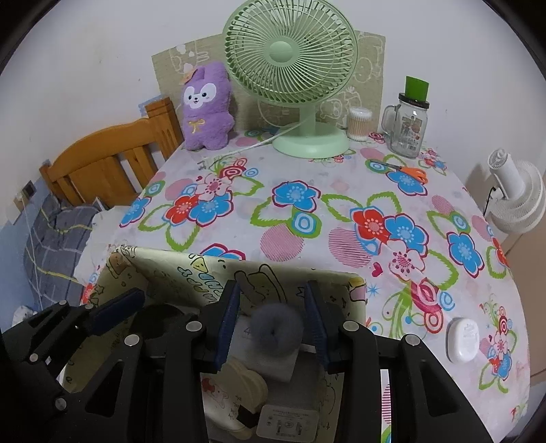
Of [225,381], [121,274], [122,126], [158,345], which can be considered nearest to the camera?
[158,345]

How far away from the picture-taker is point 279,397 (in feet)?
0.39

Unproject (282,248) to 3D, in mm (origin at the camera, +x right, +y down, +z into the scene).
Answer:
(14, 19, 254)

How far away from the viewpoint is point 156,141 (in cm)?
51.6

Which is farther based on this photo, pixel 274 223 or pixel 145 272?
pixel 274 223

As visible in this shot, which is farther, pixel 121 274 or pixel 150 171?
pixel 150 171

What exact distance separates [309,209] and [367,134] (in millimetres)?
308

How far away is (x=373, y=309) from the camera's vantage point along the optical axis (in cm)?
19.1

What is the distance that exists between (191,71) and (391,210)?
1.759 feet

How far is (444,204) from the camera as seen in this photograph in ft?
0.92

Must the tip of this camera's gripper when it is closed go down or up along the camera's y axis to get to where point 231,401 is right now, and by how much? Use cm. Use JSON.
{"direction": "down", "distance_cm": 8.9}

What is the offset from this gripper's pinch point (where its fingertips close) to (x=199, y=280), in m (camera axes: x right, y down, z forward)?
(-0.053, -0.002, 0.016)

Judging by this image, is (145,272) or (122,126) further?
(122,126)

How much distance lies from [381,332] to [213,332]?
0.18 m

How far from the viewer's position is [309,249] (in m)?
0.25

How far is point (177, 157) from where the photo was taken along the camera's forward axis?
460 mm

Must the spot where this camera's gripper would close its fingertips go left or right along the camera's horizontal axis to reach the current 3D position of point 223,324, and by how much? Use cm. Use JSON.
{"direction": "left", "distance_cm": 2.1}

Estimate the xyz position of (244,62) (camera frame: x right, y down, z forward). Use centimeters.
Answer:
(-4.1, -26.7, 24.6)

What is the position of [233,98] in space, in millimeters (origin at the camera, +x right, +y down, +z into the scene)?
(-98, -349, 459)

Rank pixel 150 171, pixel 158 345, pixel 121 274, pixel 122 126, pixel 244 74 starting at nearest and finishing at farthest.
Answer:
pixel 158 345 → pixel 121 274 → pixel 244 74 → pixel 122 126 → pixel 150 171

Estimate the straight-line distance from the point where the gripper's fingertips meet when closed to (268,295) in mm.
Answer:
14

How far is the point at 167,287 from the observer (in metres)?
0.17

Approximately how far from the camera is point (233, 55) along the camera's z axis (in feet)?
0.80

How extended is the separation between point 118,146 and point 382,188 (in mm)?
757

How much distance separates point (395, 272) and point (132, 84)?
29.86 inches

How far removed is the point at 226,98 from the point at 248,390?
1.678ft

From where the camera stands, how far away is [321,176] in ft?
1.14
